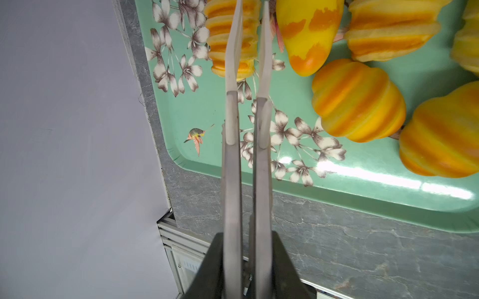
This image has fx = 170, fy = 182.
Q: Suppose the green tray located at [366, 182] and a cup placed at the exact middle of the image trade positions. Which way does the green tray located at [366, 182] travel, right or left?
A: Left.
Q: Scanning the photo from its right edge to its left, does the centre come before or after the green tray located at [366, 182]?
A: After.
